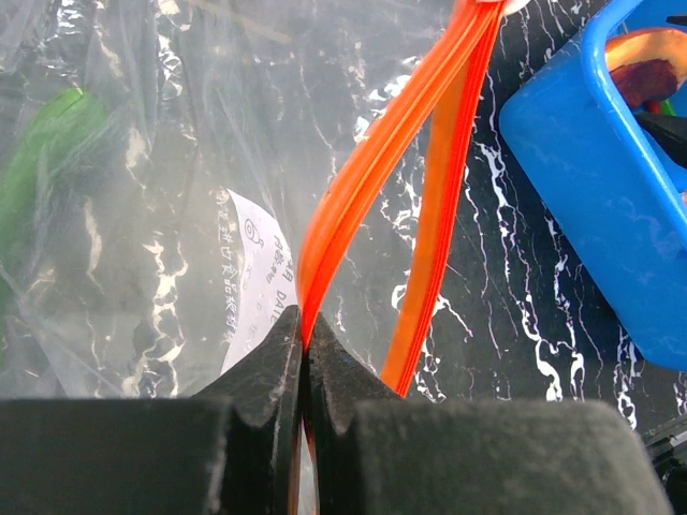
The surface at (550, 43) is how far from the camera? 50.6 cm, roughly.
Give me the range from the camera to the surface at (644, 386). Looks like 52.5 cm.
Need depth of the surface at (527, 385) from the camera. It's roughly 44.5 cm from the lens.
